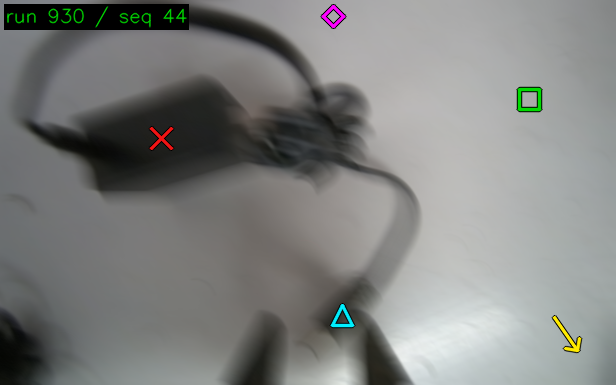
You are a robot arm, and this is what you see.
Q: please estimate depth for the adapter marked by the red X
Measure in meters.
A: Depth: 0.086 metres.
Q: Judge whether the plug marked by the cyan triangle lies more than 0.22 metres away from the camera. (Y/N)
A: N.
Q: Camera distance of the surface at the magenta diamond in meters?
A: It's roughly 0.111 metres from the lens.
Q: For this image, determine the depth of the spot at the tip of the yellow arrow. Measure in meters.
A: 0.102 metres or so.
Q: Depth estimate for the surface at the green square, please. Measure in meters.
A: Somewhere near 0.104 metres.
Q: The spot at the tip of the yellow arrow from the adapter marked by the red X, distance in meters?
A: Roughly 0.189 metres.
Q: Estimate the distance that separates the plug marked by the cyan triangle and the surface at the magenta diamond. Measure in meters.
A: Best guess: 0.127 metres.
